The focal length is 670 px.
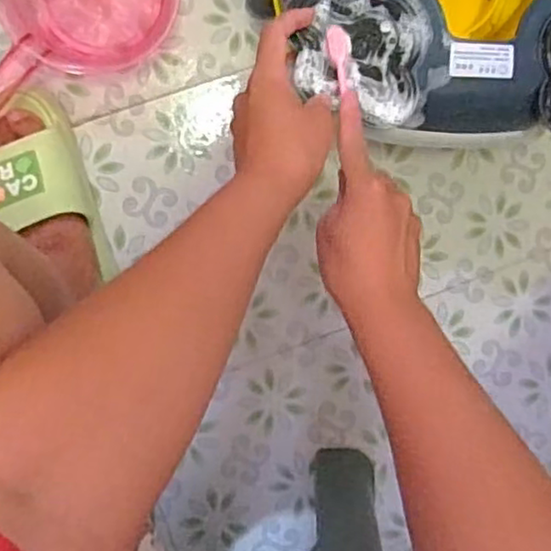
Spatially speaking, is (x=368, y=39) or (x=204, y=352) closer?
(x=204, y=352)

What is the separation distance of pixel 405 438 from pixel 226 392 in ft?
1.33

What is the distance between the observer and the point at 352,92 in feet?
1.53

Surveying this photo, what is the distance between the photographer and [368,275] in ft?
1.35

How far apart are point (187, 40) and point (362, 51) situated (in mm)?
268

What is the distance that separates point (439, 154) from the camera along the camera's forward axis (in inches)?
28.87

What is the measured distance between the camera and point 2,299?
0.947 ft

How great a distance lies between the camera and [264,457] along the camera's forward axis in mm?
777

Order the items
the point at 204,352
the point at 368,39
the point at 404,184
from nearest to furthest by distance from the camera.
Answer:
the point at 204,352 < the point at 368,39 < the point at 404,184

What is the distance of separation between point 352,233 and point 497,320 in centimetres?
41.5

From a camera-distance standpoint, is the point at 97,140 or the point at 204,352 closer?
the point at 204,352

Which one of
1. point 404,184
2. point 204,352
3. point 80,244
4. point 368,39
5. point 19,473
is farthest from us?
point 404,184

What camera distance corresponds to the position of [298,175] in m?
0.40

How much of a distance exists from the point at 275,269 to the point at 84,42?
1.019 ft

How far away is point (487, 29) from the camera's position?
2.041 feet

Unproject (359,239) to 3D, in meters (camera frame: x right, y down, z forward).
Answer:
(0.053, -0.024, 0.420)

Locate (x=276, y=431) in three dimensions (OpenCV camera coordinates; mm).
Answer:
(2, 166, 773)

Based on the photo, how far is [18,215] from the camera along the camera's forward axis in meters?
0.62

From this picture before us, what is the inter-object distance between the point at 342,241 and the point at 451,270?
364mm

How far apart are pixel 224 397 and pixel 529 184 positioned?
0.41 meters

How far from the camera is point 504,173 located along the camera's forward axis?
73.6 centimetres

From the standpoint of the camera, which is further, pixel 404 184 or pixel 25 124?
pixel 404 184

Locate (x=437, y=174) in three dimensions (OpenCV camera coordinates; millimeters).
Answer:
(180, -113, 734)
